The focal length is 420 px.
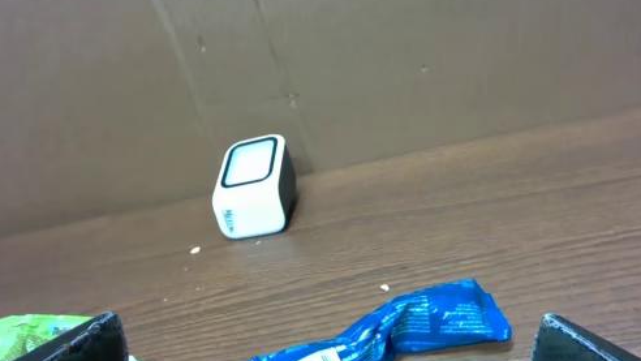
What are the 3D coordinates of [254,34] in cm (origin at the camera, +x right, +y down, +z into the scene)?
(-9.1, -20.3, 58.8)

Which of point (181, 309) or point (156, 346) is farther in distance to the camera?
point (181, 309)

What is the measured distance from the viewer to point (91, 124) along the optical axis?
2.292 ft

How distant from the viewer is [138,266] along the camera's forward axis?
55.8cm

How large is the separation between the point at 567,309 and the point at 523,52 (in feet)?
1.193

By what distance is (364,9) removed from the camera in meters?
0.549

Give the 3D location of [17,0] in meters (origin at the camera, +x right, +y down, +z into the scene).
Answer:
(-0.442, -0.262, 0.618)

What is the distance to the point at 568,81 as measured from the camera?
21.64 inches

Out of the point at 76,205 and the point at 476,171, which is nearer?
the point at 476,171

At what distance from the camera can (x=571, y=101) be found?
560 millimetres

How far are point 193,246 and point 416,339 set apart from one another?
13.88 inches

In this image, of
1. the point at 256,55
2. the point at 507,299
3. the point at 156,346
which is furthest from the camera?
the point at 256,55

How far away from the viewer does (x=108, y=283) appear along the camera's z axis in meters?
0.541

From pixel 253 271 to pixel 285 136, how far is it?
0.252 metres

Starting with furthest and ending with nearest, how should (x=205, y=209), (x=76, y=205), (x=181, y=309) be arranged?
(x=76, y=205), (x=205, y=209), (x=181, y=309)

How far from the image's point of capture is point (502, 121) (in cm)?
58.9

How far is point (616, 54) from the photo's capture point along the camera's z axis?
20.64 inches

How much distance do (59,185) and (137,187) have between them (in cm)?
15.7

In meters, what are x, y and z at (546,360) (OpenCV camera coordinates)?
(0.048, 0.038, 0.089)

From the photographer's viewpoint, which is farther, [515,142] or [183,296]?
[515,142]

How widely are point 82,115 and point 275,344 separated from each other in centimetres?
54.3

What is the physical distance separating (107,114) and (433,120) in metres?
0.512

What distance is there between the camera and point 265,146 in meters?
0.571
